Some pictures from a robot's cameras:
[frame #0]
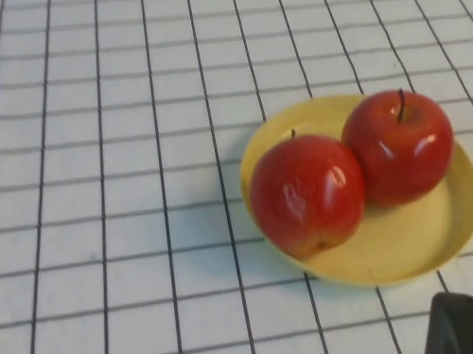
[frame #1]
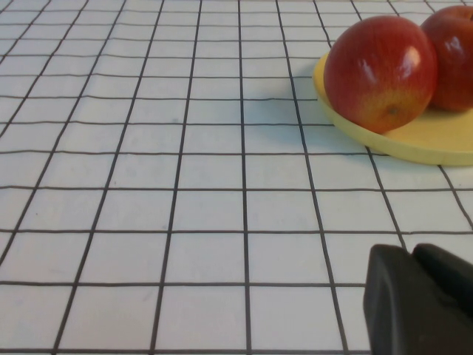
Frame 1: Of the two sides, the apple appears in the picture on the right.
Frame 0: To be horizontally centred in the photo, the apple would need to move left.
